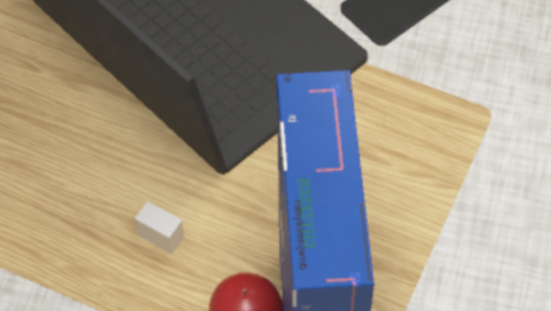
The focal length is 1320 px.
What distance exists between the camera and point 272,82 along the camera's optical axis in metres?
1.416

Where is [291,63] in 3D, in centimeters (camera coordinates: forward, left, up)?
(142.9, -1.8, 10.0)

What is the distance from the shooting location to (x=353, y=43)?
1443 millimetres

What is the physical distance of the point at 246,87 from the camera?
1.412m

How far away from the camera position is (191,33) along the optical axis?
1451 millimetres

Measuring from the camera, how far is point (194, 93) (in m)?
1.205

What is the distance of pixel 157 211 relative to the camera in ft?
4.287

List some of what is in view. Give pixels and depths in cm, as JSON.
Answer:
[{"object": "laptop", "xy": [188, 18], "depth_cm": 146.2}, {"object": "box", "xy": [322, 251], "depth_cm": 96.9}]

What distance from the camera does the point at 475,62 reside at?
144.4cm

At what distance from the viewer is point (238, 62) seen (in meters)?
1.430
